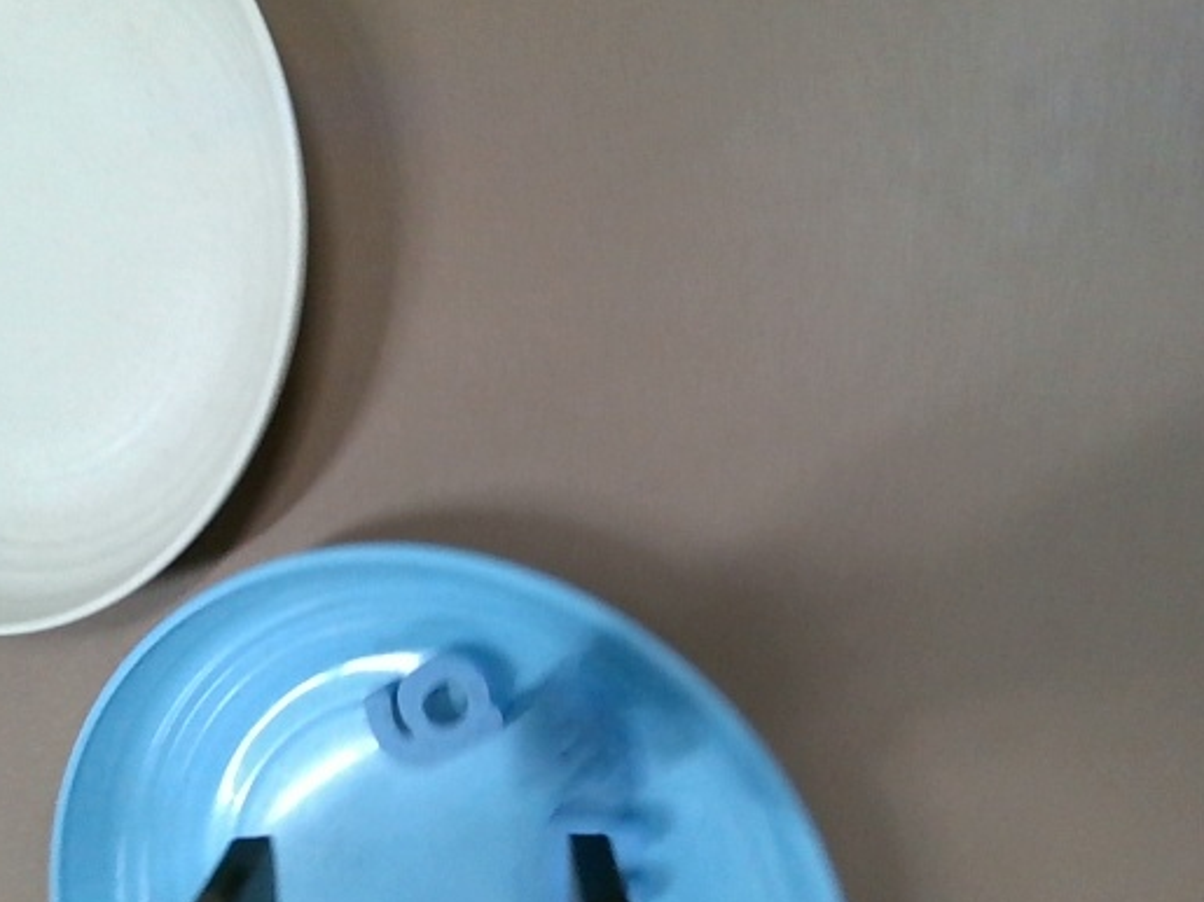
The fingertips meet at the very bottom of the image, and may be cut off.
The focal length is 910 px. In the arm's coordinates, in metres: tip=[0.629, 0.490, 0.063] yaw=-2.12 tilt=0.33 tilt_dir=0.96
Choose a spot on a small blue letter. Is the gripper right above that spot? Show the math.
Small blue letter: pixel (436, 709)
Going straight down, the gripper lands at: (510, 771)
Gap right in the picture ≈ -0.017 m
Gap up in the picture ≈ 0.015 m
Picture right, in the arm's axes = (cos(yaw), sin(yaw)) = (cos(-2.12), sin(-2.12)) = (-0.522, -0.853)
Picture up, in the arm's axes = (-sin(yaw), cos(yaw)) = (0.853, -0.522)
Move = gap right · picture right + gap up · picture up = -0.017 · (-0.522, -0.853) + 0.015 · (0.853, -0.522) = (0.022, 0.007) m
Target = tip + move = (0.629, 0.490) + (0.022, 0.007) = (0.651, 0.497) m
Distance to move = √(0.022² + 0.007²) = 0.023 m
Lined up (within 0.02 m)? 0.023 ≥ 0.02, so no
